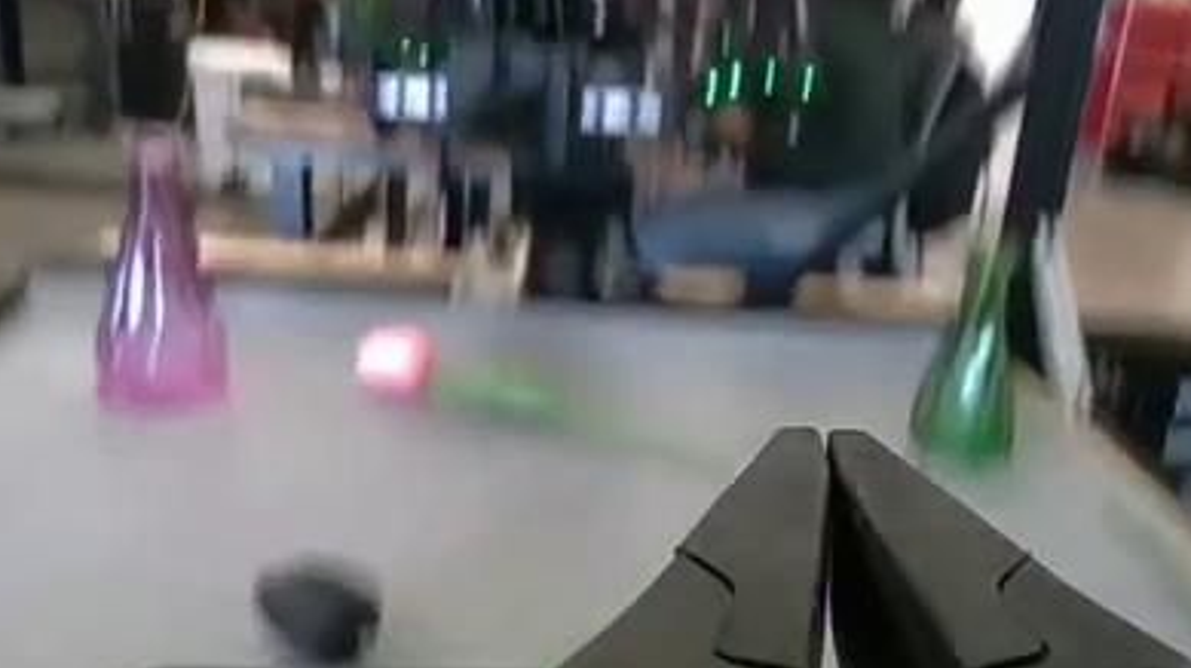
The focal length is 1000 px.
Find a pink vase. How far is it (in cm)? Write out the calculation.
Position in the image: (160, 332)
Opposite edges: (148, 133), (165, 409)
Span in pixels = √((165 - 148)² + (409 - 133)²) = 277 px
Actual span ≈ 15.4 cm
Distance = focal length · actual span / span in pixels = 1000 · 15.4 / 277 = 55.6 cm
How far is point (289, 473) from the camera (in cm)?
50.1
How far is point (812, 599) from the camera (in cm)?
6.8
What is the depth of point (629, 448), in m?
0.57
